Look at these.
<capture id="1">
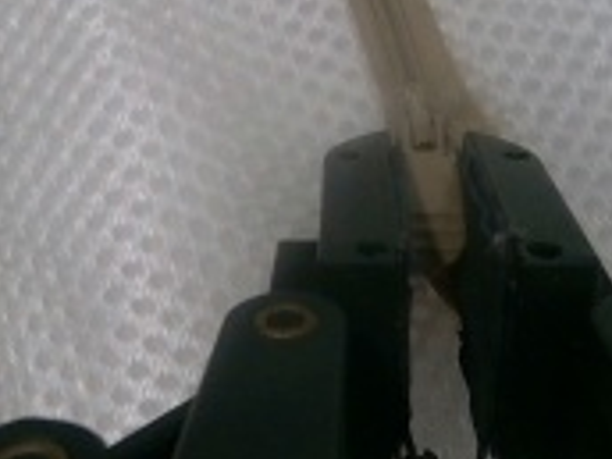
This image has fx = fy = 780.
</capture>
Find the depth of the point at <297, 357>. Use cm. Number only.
7
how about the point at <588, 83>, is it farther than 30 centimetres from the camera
No.
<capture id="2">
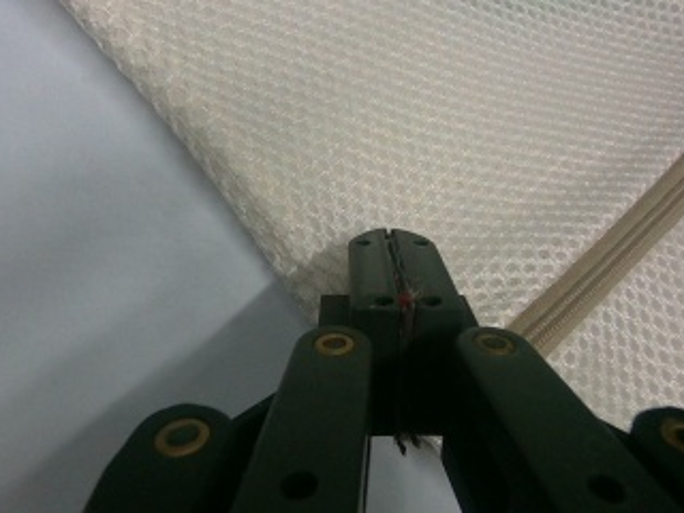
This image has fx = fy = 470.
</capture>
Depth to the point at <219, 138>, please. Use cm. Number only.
11
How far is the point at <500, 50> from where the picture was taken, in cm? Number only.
15
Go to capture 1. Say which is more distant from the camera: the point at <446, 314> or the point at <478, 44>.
point at <478, 44>
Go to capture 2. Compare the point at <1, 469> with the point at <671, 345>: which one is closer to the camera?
point at <1, 469>
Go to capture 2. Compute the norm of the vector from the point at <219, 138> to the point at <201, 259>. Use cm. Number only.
3
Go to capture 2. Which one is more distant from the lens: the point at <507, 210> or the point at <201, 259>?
point at <507, 210>
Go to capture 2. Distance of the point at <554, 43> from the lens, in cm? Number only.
15
